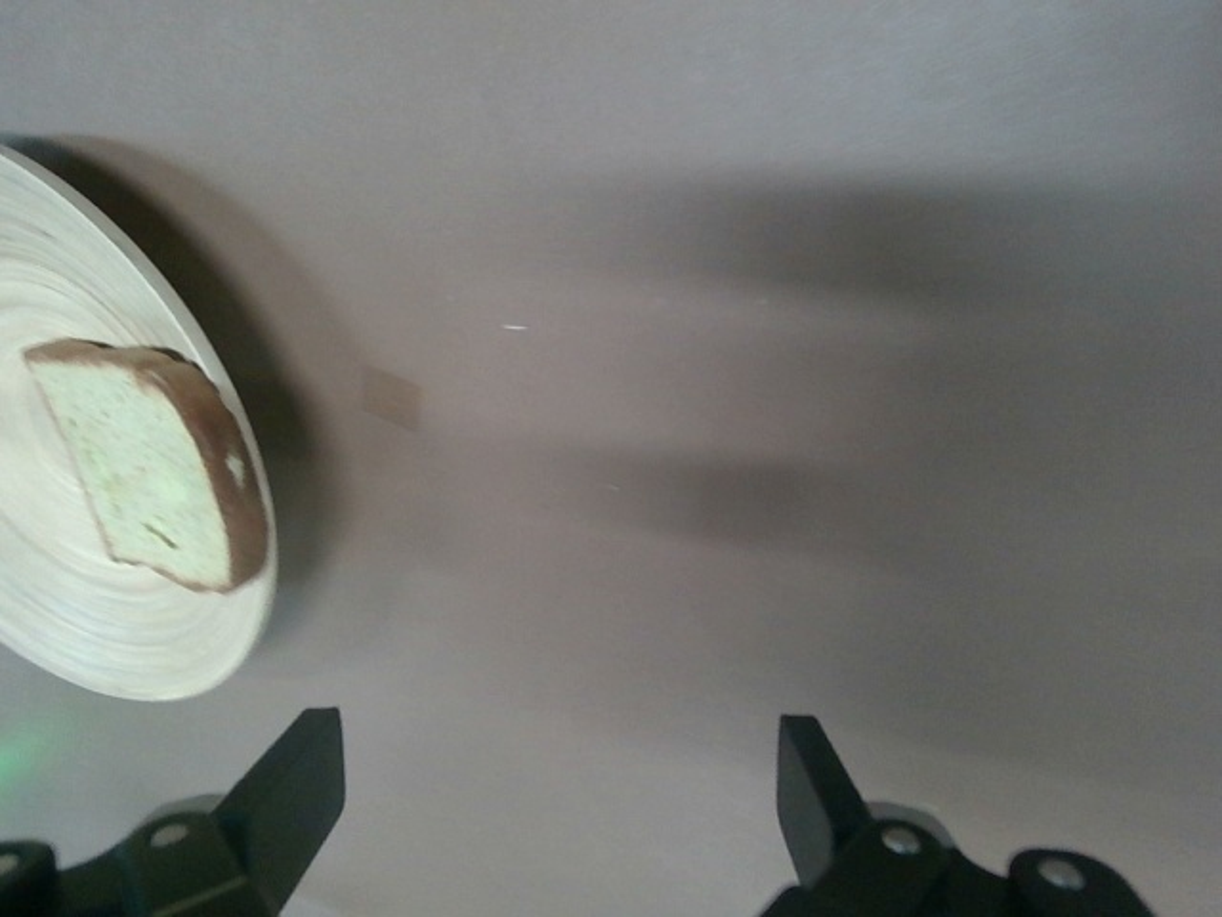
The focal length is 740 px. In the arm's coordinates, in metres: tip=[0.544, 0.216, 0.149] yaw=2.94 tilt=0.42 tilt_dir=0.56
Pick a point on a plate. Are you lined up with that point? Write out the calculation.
Plate: pixel (107, 625)
Spot straight below the gripper: (700, 470)
Gap right in the image: about -0.335 m
Gap up in the image: about -0.129 m
Image right, in the arm's axes = (cos(yaw), sin(yaw)) = (cos(2.94), sin(2.94)) = (-0.980, 0.200)
Image up, in the arm's axes = (-sin(yaw), cos(yaw)) = (-0.200, -0.980)
Move = gap right * image right + gap up * image up = -0.335 * (-0.980, 0.200) + (-0.129) * (-0.200, -0.980) = (0.354, 0.059) m
Target = tip + move = (0.544, 0.216) + (0.354, 0.059) = (0.898, 0.275) m
Length of the move = sqrt(0.354^2 + 0.059^2) = 0.359 m
Lined up (within 0.02 m)? 0.359 >= 0.02, so no
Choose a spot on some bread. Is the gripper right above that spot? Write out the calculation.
Bread: pixel (167, 476)
Spot straight below the gripper: (700, 470)
Gap right in the image: about -0.216 m
Gap up in the image: about -0.005 m
Image right, in the arm's axes = (cos(yaw), sin(yaw)) = (cos(2.94), sin(2.94)) = (-0.980, 0.200)
Image up, in the arm's axes = (-sin(yaw), cos(yaw)) = (-0.200, -0.980)
Move = gap right * image right + gap up * image up = -0.216 * (-0.980, 0.200) + (-0.005) * (-0.200, -0.980) = (0.213, -0.038) m
Target = tip + move = (0.544, 0.216) + (0.213, -0.038) = (0.757, 0.178) m
Length of the move = sqrt(0.213^2 + (-0.038)^2) = 0.216 m
Lined up (within 0.02 m)? 0.216 >= 0.02, so no
